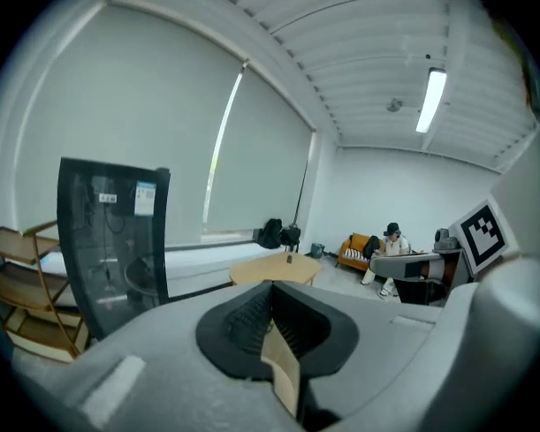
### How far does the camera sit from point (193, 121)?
About 93.9 centimetres from the camera.

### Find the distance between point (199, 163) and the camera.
Close to 109.4 centimetres.

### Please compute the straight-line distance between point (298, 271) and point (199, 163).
Roughly 136.5 centimetres in a straight line.

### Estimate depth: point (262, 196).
Looks like 179.4 centimetres.

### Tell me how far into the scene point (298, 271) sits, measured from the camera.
I'd estimate 120.4 centimetres.

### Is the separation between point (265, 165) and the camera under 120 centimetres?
nope

